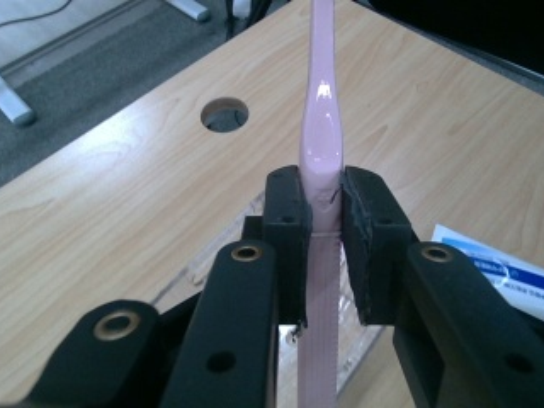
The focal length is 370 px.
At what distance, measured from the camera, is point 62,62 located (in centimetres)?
136.9

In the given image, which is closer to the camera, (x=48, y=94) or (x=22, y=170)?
(x=22, y=170)

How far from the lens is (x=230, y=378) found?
0.164 ft

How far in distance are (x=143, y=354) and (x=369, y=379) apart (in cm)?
23.3

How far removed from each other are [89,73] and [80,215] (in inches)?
47.67

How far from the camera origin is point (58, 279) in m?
0.30

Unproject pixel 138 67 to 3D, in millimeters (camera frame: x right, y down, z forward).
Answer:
(-475, -490, 1345)

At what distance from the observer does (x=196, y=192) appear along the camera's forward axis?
332mm

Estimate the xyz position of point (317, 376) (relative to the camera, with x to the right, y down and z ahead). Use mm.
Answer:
(13, 48, 101)

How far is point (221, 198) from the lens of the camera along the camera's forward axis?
1.076ft

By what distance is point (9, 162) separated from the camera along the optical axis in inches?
45.26

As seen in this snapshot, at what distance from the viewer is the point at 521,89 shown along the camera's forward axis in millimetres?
382

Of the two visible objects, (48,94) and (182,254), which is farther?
(48,94)

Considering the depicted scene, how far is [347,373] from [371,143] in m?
0.21

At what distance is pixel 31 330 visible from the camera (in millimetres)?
279

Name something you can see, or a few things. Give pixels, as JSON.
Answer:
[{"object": "pale pink toothbrush", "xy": [320, 128]}]

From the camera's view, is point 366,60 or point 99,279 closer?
point 99,279

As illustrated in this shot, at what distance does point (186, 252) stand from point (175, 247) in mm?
10
